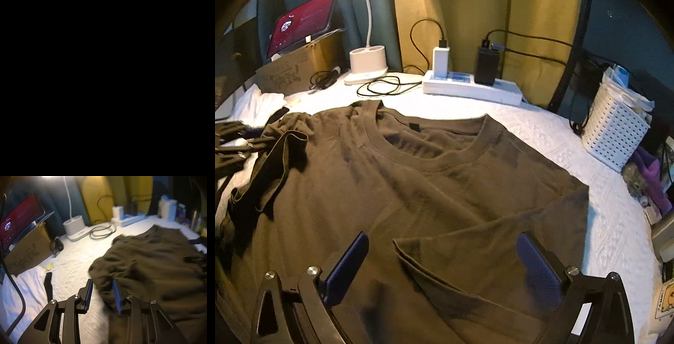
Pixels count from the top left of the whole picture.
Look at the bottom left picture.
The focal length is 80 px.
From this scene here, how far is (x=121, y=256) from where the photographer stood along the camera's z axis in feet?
0.616

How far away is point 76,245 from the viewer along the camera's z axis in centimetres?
27.6

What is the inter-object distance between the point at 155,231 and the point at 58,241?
15.54 inches

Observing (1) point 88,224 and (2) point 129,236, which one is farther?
(1) point 88,224

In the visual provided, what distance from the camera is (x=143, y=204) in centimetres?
31.5

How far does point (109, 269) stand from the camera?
0.164m

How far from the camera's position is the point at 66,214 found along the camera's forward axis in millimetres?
280

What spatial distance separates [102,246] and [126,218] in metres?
0.197

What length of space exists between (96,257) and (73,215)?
0.240m

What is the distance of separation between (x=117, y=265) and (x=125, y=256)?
0.035 m

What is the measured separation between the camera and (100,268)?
16.5cm

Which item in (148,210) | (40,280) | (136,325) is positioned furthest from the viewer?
(148,210)

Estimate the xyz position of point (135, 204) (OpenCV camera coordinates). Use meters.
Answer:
(0.153, -0.270, 0.283)

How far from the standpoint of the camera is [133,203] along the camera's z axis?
28.0cm

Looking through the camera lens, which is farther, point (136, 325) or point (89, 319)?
point (89, 319)

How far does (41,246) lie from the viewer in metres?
0.218

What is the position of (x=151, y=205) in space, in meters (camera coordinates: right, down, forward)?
(0.284, -0.334, 0.318)
